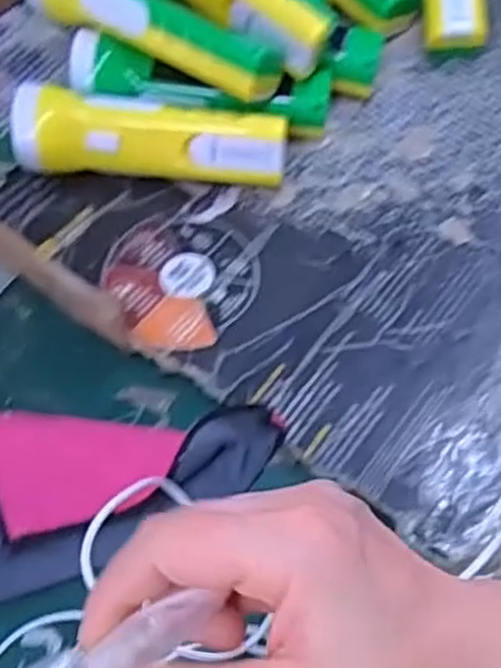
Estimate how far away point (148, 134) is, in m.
0.470
